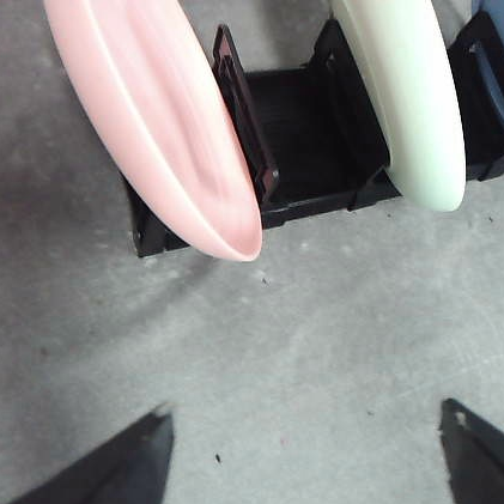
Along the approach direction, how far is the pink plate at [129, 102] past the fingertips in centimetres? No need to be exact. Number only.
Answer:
11
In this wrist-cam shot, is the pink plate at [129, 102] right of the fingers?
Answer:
Nope
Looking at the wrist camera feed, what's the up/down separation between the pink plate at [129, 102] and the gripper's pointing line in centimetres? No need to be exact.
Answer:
6 up
